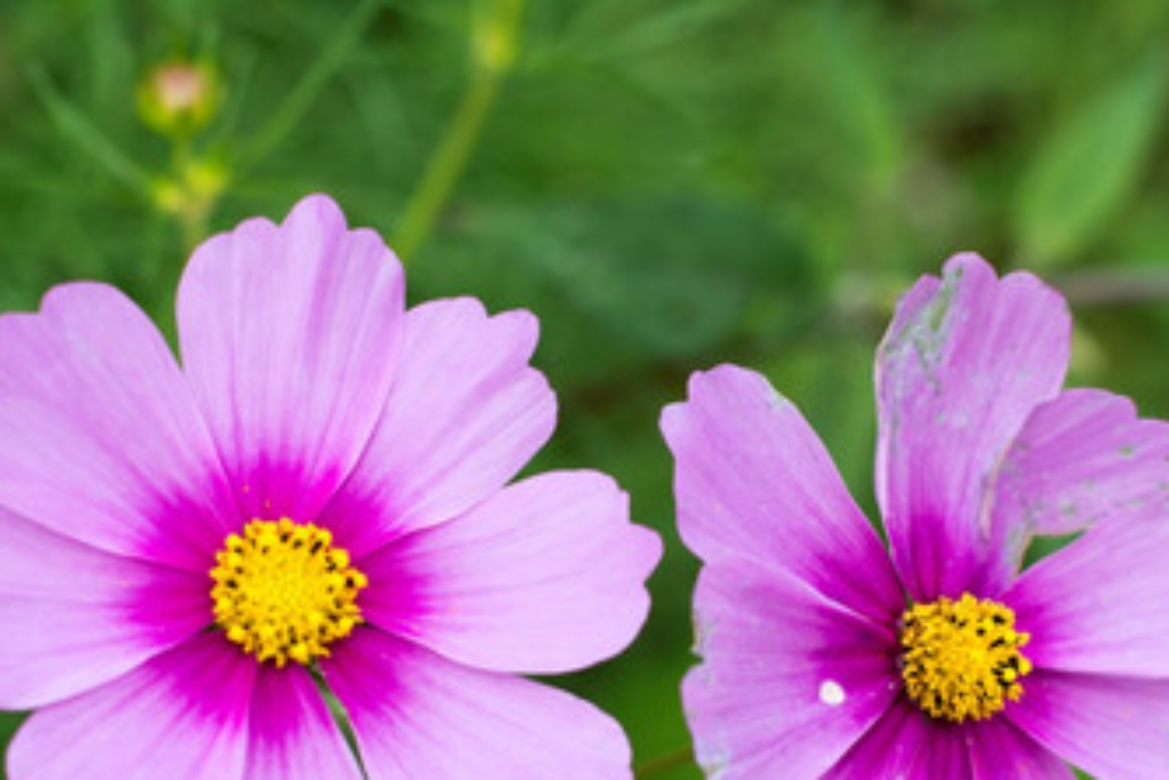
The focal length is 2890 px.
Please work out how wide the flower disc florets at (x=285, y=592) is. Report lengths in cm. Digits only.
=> 1.4
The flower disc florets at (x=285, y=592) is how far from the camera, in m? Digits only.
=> 0.260
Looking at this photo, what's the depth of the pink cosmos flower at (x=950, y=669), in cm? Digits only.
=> 26.0
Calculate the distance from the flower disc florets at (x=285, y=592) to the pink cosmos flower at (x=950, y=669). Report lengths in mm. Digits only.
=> 60
